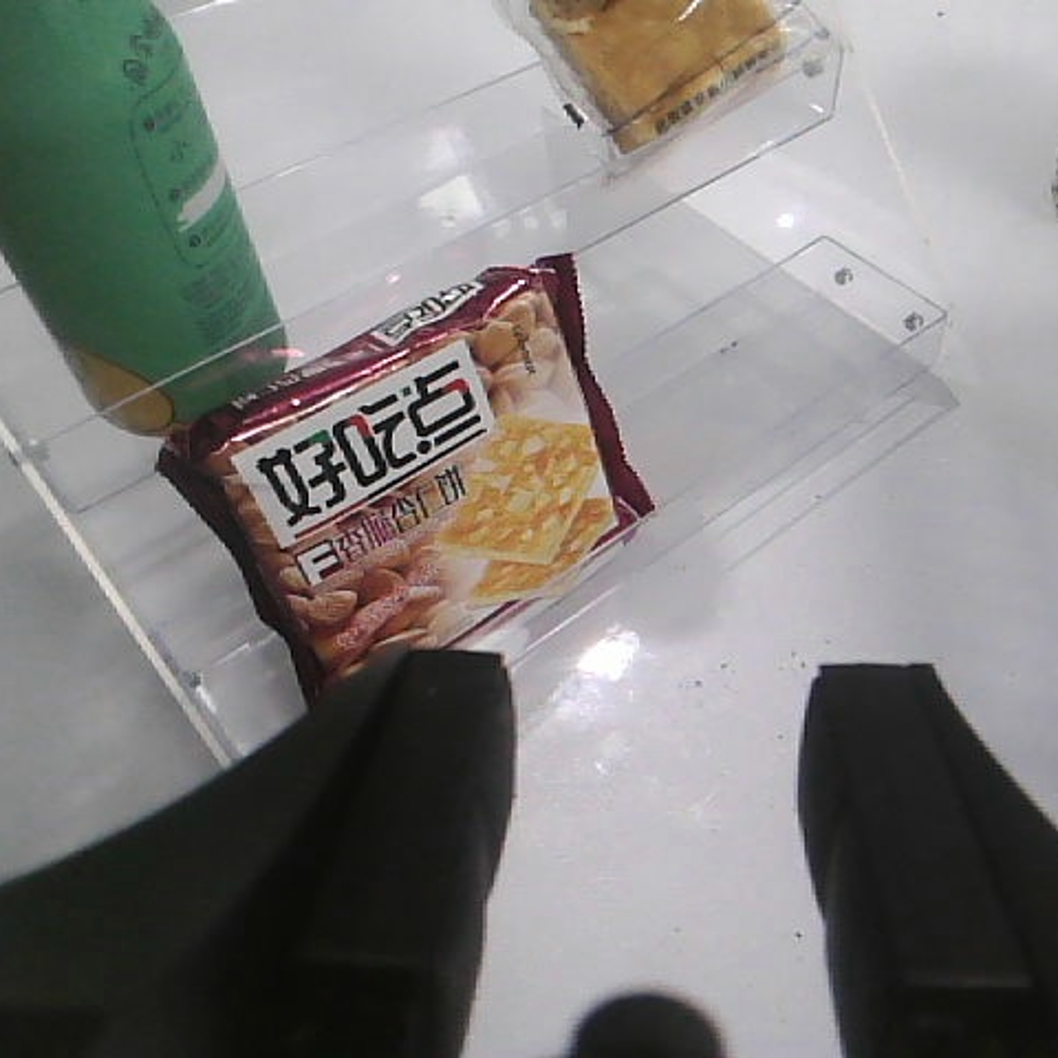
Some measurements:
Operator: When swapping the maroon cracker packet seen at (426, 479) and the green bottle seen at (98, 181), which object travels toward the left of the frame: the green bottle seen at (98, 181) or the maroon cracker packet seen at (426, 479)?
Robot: the maroon cracker packet
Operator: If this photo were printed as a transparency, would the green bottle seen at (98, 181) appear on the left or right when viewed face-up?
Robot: left
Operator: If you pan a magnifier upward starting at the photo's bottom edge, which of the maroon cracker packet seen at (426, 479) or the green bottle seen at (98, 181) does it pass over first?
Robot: the maroon cracker packet
